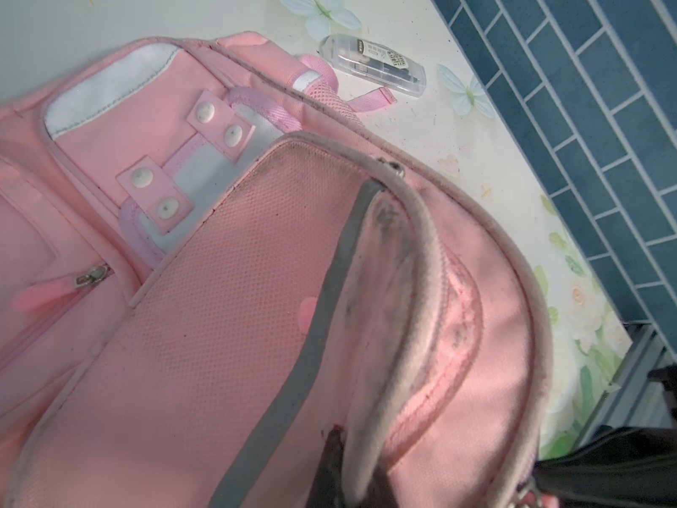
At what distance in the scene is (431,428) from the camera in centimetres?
8.0

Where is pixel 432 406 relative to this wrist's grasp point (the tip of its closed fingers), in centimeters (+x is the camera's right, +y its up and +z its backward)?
(2.6, 1.6, 0.9)

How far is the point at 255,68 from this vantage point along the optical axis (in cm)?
25.5

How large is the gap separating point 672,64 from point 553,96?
12.5cm

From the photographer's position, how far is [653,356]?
1.429 ft

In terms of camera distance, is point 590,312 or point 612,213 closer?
point 590,312

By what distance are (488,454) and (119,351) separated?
0.605 ft

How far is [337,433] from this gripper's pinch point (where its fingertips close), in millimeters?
11

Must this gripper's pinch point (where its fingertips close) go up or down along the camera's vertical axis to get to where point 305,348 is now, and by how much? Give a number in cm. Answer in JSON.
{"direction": "up", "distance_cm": 2.4}

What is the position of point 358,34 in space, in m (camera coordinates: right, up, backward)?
(0.028, 0.281, -0.417)

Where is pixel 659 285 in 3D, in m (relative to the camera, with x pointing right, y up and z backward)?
(0.510, -0.047, -0.432)

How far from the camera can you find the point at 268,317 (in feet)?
0.437

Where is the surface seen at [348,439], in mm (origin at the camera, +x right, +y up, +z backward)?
(3, -45, -70)

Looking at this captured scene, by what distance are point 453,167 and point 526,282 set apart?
350mm

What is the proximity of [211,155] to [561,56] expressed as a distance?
0.521m

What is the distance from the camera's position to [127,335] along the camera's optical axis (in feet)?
0.528

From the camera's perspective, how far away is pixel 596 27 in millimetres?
396

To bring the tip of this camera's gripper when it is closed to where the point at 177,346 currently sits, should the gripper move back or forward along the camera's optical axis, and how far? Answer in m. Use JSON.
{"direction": "forward", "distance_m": 0.057}

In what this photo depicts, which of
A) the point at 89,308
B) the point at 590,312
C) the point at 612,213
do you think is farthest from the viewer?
the point at 612,213

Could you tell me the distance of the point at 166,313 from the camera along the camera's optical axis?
0.513 ft

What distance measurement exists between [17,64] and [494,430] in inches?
16.52

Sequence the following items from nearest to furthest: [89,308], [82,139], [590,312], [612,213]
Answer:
[89,308], [82,139], [590,312], [612,213]

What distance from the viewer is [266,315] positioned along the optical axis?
13.4 centimetres

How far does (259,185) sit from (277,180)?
0.47 inches

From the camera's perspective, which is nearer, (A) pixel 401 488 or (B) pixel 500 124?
(A) pixel 401 488

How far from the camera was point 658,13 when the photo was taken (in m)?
0.351

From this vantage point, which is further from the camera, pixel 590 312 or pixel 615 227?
pixel 615 227
